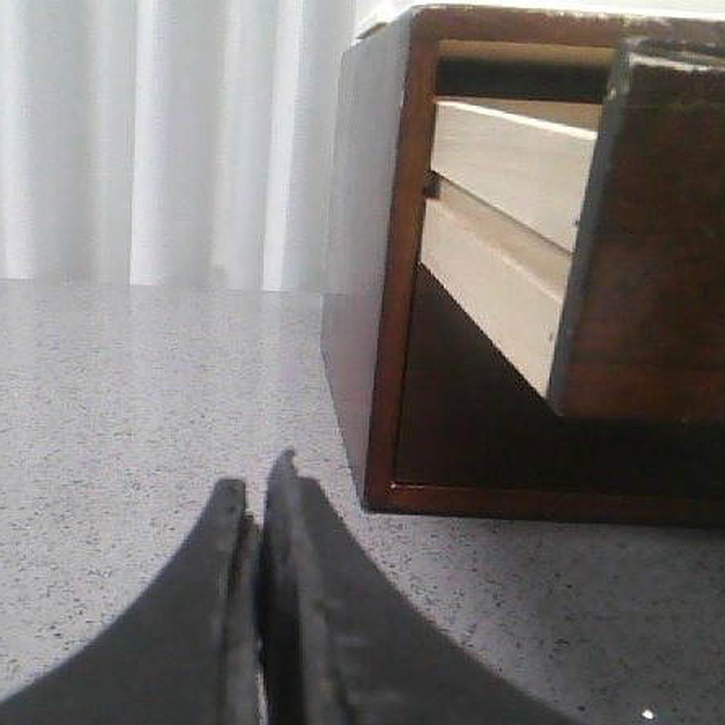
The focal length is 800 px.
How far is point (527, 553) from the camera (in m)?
0.330
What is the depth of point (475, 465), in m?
0.350
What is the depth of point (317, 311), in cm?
71.5
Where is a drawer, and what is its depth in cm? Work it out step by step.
Location: (610, 236)
Opposite edges: (604, 101), (604, 416)
Span in pixels = 416 - 101 = 315 px
Actual span ≈ 6.8 cm
Depth = focal length * actual span / span in pixels = 800 * 6.8 / 315 = 17.3 cm
